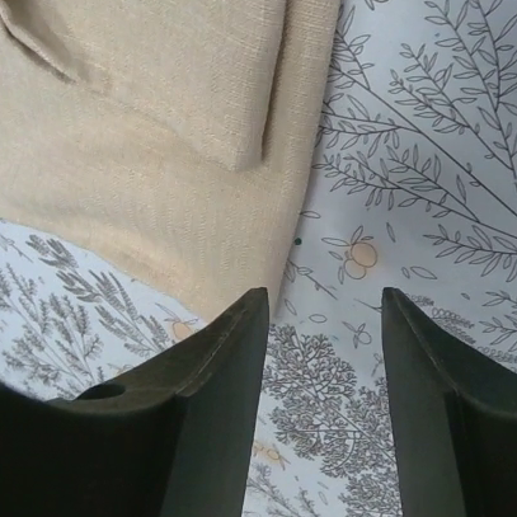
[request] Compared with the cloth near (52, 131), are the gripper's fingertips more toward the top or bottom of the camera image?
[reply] The gripper's fingertips are closer to the bottom edge than the cloth near (52, 131).
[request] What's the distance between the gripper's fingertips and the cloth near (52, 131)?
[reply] It's 5.7 inches.
